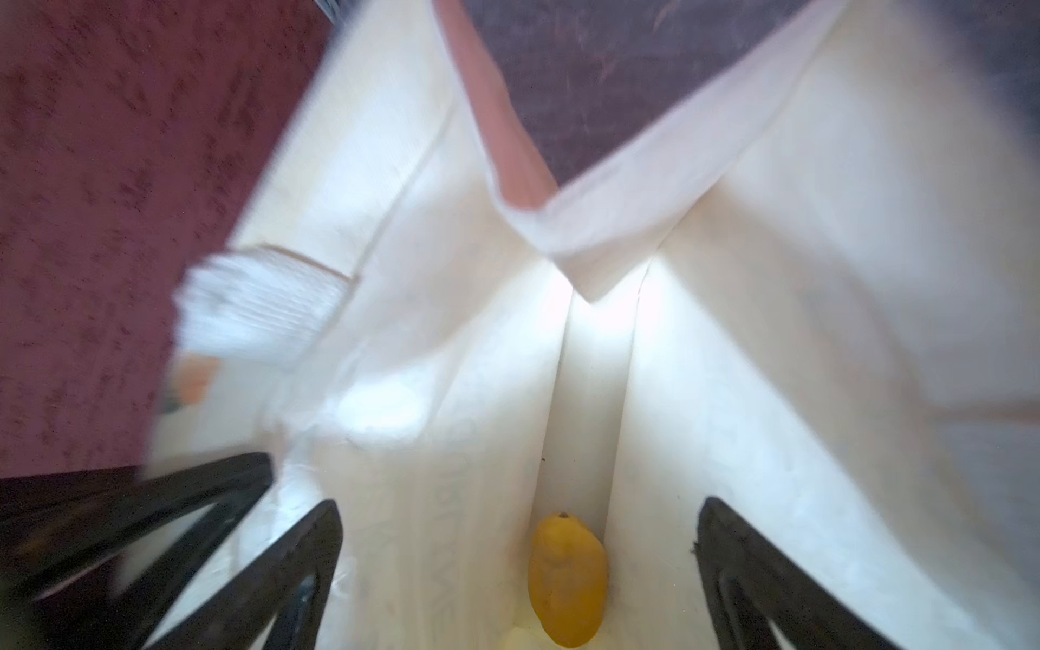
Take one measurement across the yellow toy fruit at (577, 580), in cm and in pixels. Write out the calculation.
True size ≈ 5.9 cm
Edge pixels: (527, 578), (608, 582)
Size in the image = √((608 − 527)² + (582 − 578)²) = 81 px
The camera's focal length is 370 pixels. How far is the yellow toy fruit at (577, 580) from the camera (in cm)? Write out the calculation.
Distance from the camera = focal length × true size / size in the image = 370 × 5.9 / 81 = 27.0 cm
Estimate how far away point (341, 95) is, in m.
0.087
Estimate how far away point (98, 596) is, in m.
0.110
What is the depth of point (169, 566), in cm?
11.7
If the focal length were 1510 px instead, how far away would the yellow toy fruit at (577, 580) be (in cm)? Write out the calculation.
Distance from the camera = focal length × true size / size in the image = 1510 × 5.9 / 81 = 110.0 cm
